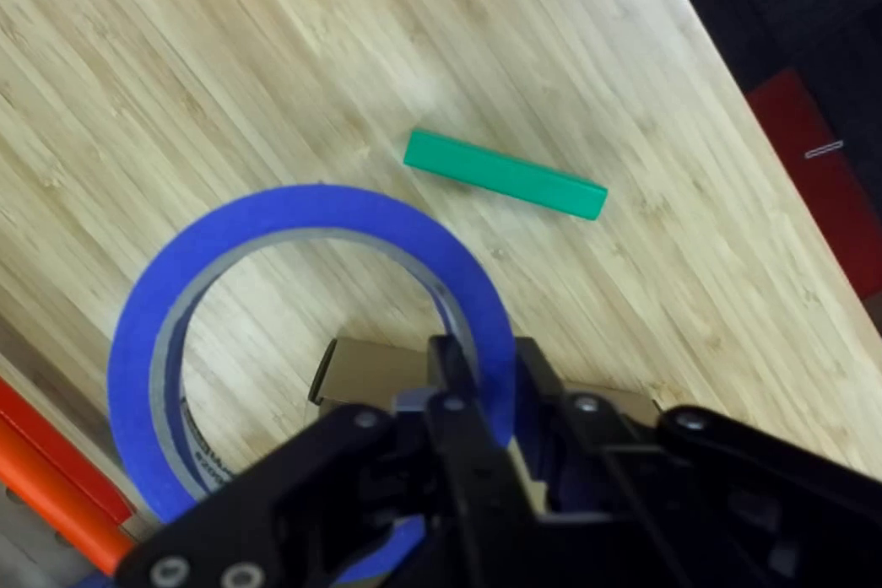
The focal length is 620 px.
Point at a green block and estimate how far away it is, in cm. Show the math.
Position in the image: (441, 155)
Opposite edges: (407, 145), (603, 204)
Size in pixels = sqrt((603 - 407)^2 + (204 - 145)^2) = 205 px
True size ≈ 9.0 cm
Depth = focal length * true size / size in pixels = 620 * 9.0 / 205 = 27.2 cm
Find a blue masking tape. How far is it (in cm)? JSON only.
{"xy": [175, 467], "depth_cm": 15.2}
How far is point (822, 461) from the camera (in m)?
0.109
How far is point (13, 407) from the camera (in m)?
0.356
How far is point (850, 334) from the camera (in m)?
0.314
